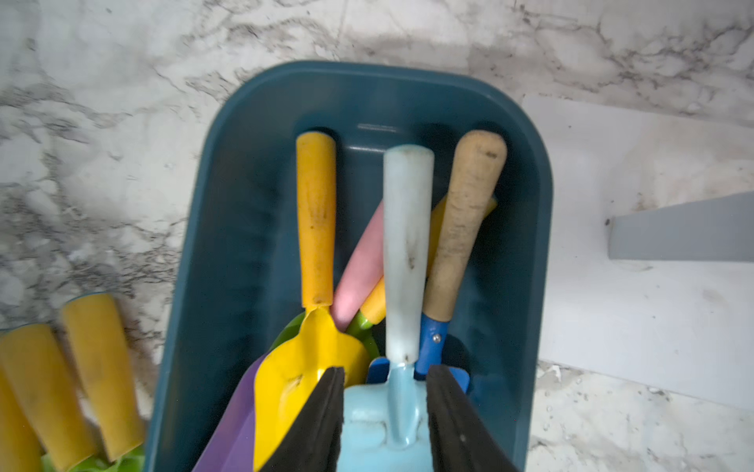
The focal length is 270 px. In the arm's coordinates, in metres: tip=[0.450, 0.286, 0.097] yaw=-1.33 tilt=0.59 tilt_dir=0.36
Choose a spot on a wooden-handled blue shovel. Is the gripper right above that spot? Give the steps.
Wooden-handled blue shovel: at (465, 229)
Where the gripper would land: (386, 350)
Error right in the picture ≈ 0.039 m
Error up in the picture ≈ 0.056 m
Picture right, in the arm's axes = (cos(yaw), sin(yaw)) = (cos(-1.33), sin(-1.33)) = (0.238, -0.971)
Picture up, in the arm's axes = (-sin(yaw), cos(yaw)) = (0.971, 0.238)
Move = error right × picture right + error up × picture up = 0.039 × (0.238, -0.971) + 0.056 × (0.971, 0.238) = (0.064, -0.025) m
Target = tip + move = (0.450, 0.286) + (0.064, -0.025) = (0.514, 0.261) m
Distance to move = √(0.064² + (-0.025)²) = 0.069 m
Lined up (within 0.02 m)? 0.069 ≥ 0.02, so no
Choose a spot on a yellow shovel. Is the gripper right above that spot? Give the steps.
Yellow shovel: at (316, 229)
Where the gripper would land: (386, 350)
Error right in the picture ≈ -0.041 m
Error up in the picture ≈ 0.059 m
Picture right, in the arm's axes = (cos(yaw), sin(yaw)) = (cos(-1.33), sin(-1.33)) = (0.238, -0.971)
Picture up, in the arm's axes = (-sin(yaw), cos(yaw)) = (0.971, 0.238)
Move = error right × picture right + error up × picture up = -0.041 × (0.238, -0.971) + 0.059 × (0.971, 0.238) = (0.048, 0.054) m
Target = tip + move = (0.450, 0.286) + (0.048, 0.054) = (0.498, 0.340) m
Distance to move = √(0.048² + 0.054²) = 0.072 m
Lined up (within 0.02 m)? 0.072 ≥ 0.02, so no
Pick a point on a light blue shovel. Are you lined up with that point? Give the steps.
Light blue shovel: at (408, 245)
Where the gripper would land: (386, 350)
Error right in the picture ≈ 0.011 m
Error up in the picture ≈ 0.049 m
Picture right, in the arm's axes = (cos(yaw), sin(yaw)) = (cos(-1.33), sin(-1.33)) = (0.238, -0.971)
Picture up, in the arm's axes = (-sin(yaw), cos(yaw)) = (0.971, 0.238)
Move = error right × picture right + error up × picture up = 0.011 × (0.238, -0.971) + 0.049 × (0.971, 0.238) = (0.050, 0.001) m
Target = tip + move = (0.450, 0.286) + (0.050, 0.001) = (0.500, 0.287) m
Distance to move = √(0.050² + 0.001²) = 0.050 m
Lined up (within 0.02 m)? 0.050 ≥ 0.02, so no
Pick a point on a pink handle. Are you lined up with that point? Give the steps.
Pink handle: at (362, 277)
Where the gripper would land: (386, 350)
Error right in the picture ≈ -0.014 m
Error up in the picture ≈ 0.033 m
Picture right, in the arm's axes = (cos(yaw), sin(yaw)) = (cos(-1.33), sin(-1.33)) = (0.238, -0.971)
Picture up, in the arm's axes = (-sin(yaw), cos(yaw)) = (0.971, 0.238)
Move = error right × picture right + error up × picture up = -0.014 × (0.238, -0.971) + 0.033 × (0.971, 0.238) = (0.029, 0.021) m
Target = tip + move = (0.450, 0.286) + (0.029, 0.021) = (0.479, 0.307) m
Distance to move = √(0.029² + 0.021²) = 0.036 m
Lined up (within 0.02 m)? 0.036 ≥ 0.02, so no
